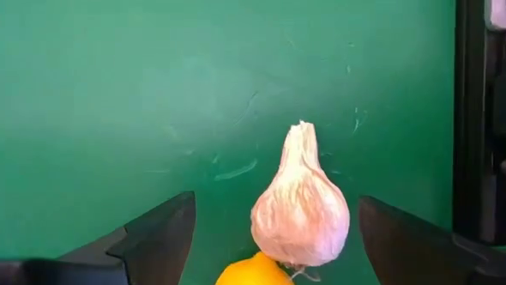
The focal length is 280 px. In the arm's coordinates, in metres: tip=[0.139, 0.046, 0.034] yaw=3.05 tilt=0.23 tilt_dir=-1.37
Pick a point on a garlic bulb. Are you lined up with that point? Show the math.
Garlic bulb: pixel (301, 210)
Going straight down, the gripper lands at: (279, 190)
Error right in the image ≈ 0.010 m
Error up in the image ≈ -0.007 m
Image right, in the arm's axes = (cos(yaw), sin(yaw)) = (cos(3.05), sin(3.05)) = (-0.996, 0.091)
Image up, in the arm's axes = (-sin(yaw), cos(yaw)) = (-0.091, -0.996)
Move = error right × image right + error up × image up = 0.010 × (-0.996, 0.091) + (-0.007) × (-0.091, -0.996) = (-0.009, 0.008) m
New position = tip + move = (0.139, 0.046) + (-0.009, 0.008) = (0.130, 0.054) m
Length of the move = √((-0.009)² + 0.008²) = 0.012 m
Lined up (within 0.02 m)? 0.012 < 0.02, so yes
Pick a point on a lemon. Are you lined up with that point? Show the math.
Lemon: pixel (252, 283)
Going straight down, the gripper lands at: (279, 190)
Error right in the image ≈ -0.012 m
Error up in the image ≈ -0.045 m
Image right, in the arm's axes = (cos(yaw), sin(yaw)) = (cos(3.05), sin(3.05)) = (-0.996, 0.091)
Image up, in the arm's axes = (-sin(yaw), cos(yaw)) = (-0.091, -0.996)
Move = error right × image right + error up × image up = -0.012 × (-0.996, 0.091) + (-0.045) × (-0.091, -0.996) = (0.016, 0.044) m
New position = tip + move = (0.139, 0.046) + (0.016, 0.044) = (0.155, 0.090) m
Length of the move = √(0.016² + 0.044²) = 0.047 m
Lined up (within 0.02 m)? 0.047 ≥ 0.02, so no
